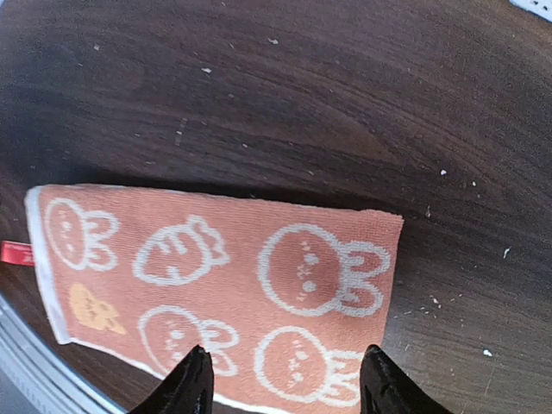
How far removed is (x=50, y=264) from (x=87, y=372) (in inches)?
4.40

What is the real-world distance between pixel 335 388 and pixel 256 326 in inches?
2.40

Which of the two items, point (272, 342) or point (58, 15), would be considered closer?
point (272, 342)

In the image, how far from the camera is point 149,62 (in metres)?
0.183

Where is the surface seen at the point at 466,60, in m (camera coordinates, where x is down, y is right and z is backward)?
(-0.093, 0.120, -0.146)

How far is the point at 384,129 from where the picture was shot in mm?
156

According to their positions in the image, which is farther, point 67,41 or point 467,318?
point 67,41

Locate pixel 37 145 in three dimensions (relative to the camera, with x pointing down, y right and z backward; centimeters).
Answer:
(-5.7, -22.9, -20.6)

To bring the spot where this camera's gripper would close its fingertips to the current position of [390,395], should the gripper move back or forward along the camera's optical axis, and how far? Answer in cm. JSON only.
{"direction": "back", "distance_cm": 2.9}

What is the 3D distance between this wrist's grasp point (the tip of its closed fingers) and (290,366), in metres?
0.070

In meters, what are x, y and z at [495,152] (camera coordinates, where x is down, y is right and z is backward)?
(-0.033, 0.132, -0.144)

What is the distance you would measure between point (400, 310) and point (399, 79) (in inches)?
5.40

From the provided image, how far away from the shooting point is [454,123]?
0.488ft

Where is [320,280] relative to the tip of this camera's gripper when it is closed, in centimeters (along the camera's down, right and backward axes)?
(-1.6, 1.9, -5.4)

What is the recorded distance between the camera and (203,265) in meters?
0.157

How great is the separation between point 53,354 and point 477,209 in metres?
0.379

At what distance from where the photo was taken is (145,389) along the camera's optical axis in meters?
0.186

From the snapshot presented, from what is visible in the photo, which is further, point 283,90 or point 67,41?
point 67,41

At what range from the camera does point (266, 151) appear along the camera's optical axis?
16.8cm

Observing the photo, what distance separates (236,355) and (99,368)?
0.148m

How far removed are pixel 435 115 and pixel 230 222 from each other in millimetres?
133

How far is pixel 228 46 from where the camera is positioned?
0.566 ft

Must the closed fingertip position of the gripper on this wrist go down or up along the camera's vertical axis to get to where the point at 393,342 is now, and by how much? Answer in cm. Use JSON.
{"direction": "down", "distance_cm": 2.9}

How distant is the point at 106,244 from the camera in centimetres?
15.9

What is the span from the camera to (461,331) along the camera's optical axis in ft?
0.483
